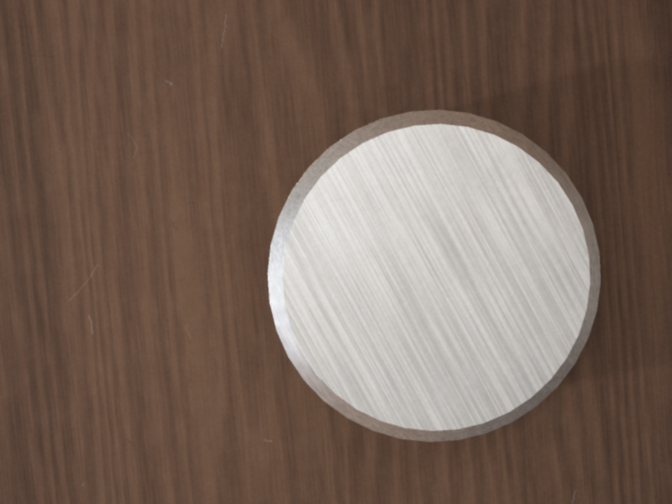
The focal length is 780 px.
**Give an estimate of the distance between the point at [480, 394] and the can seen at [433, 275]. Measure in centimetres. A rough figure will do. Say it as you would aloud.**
Three centimetres

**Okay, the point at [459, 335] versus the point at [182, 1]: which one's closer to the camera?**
The point at [459, 335]

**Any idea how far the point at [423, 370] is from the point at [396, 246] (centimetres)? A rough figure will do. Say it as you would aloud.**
Three centimetres

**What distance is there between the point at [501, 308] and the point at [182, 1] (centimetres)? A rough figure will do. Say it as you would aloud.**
Thirteen centimetres

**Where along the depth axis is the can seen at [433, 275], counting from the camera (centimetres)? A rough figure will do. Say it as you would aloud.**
Nineteen centimetres

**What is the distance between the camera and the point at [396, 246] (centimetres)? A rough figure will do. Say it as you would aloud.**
Nineteen centimetres

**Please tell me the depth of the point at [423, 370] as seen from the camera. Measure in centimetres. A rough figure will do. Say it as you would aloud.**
Twenty centimetres

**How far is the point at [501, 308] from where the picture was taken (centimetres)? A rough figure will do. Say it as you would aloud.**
Twenty centimetres

